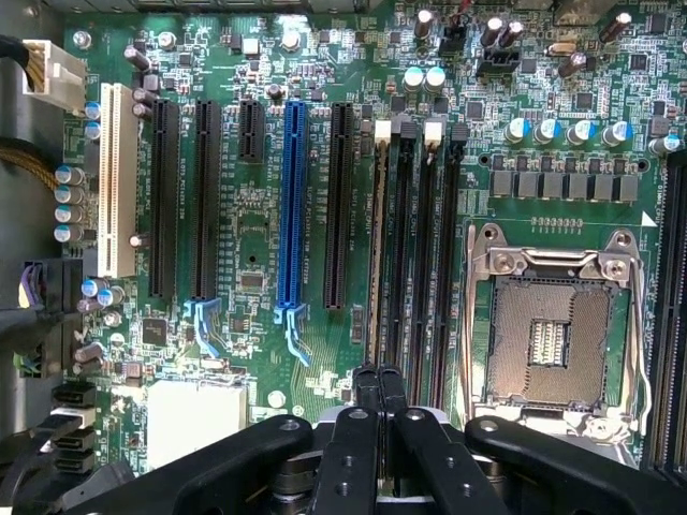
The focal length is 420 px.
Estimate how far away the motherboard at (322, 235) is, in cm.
18.9
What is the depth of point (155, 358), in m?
0.204
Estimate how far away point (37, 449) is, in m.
0.182
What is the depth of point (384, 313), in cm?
19.1
